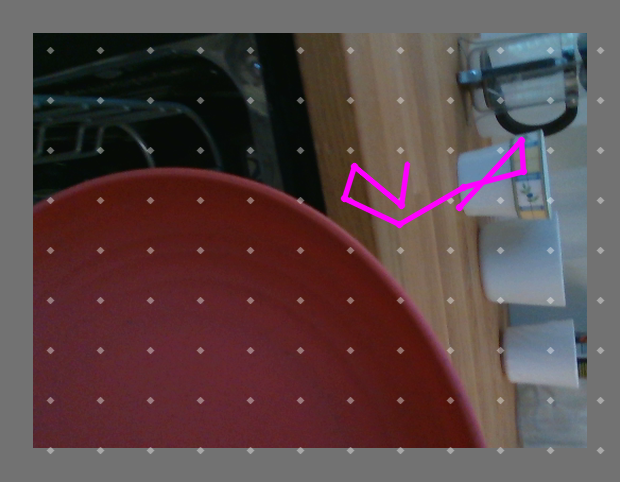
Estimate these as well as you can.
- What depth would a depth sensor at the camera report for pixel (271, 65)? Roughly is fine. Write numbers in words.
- thirty-seven centimetres
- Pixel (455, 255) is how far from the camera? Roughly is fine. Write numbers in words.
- fifty-seven centimetres
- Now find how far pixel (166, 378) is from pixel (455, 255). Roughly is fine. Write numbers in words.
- forty-two centimetres
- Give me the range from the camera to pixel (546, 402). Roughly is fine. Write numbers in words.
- ninety centimetres
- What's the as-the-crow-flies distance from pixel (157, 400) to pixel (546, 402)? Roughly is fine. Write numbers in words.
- eighty-two centimetres
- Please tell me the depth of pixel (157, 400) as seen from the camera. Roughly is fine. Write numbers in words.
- nineteen centimetres
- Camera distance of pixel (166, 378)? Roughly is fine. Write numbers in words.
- nineteen centimetres
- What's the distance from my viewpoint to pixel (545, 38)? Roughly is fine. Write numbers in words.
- sixty-seven centimetres
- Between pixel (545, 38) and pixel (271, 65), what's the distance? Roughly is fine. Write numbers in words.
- forty-two centimetres
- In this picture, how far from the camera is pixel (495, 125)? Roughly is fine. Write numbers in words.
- seventy-eight centimetres
